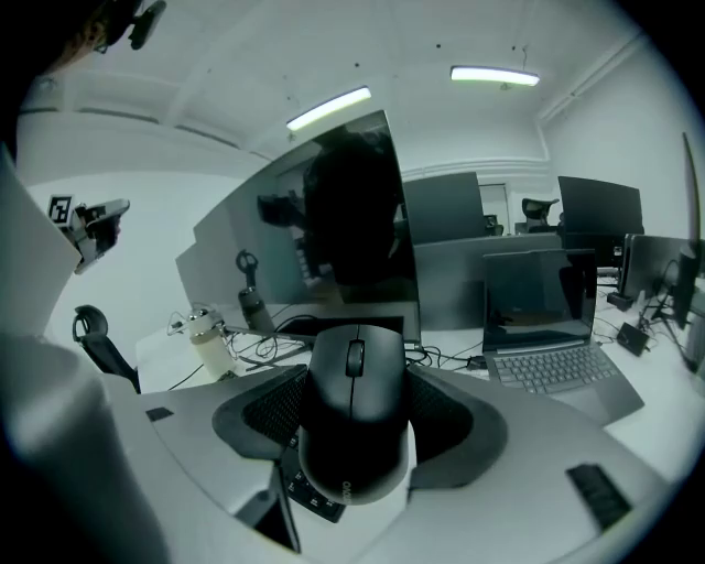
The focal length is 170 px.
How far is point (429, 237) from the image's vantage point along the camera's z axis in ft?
1.83

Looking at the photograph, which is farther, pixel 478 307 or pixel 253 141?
pixel 253 141

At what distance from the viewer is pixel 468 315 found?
42.7cm

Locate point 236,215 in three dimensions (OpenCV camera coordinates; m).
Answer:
(-0.279, -0.158, 0.325)

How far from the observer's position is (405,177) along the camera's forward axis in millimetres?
2648

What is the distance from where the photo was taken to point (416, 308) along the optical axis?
25.1cm

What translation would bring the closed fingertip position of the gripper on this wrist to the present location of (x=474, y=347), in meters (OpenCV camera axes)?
(0.315, 0.116, 0.258)

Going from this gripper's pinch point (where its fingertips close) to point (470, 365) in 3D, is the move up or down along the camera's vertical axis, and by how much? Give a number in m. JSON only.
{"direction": "down", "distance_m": 0.130}

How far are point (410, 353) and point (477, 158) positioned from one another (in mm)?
3618

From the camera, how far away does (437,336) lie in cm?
46.6

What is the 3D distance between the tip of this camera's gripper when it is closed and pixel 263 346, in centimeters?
61.7

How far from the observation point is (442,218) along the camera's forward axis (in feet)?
1.71

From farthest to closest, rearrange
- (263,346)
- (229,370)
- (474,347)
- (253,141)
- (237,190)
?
(253,141)
(263,346)
(229,370)
(474,347)
(237,190)

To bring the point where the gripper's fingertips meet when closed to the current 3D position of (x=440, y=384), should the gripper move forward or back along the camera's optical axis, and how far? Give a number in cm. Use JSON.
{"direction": "back", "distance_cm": 2.3}

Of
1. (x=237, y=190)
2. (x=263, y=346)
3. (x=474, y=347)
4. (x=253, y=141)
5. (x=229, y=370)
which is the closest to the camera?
(x=237, y=190)

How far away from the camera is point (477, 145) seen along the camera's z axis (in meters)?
2.07

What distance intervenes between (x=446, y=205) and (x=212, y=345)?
0.88 m

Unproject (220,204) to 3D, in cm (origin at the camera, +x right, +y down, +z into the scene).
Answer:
(-34.6, -20.1, 33.5)

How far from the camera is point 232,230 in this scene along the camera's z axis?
0.34 meters

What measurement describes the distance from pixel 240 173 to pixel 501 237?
368.9 cm

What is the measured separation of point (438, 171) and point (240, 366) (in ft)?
11.42

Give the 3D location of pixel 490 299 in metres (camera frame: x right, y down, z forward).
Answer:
(0.318, 0.039, 0.329)

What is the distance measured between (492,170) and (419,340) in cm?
372.3

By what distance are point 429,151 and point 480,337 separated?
3.44 m

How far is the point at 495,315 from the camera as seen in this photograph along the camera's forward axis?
32.5 centimetres

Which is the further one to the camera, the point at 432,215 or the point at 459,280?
the point at 432,215

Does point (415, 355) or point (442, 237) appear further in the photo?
point (442, 237)
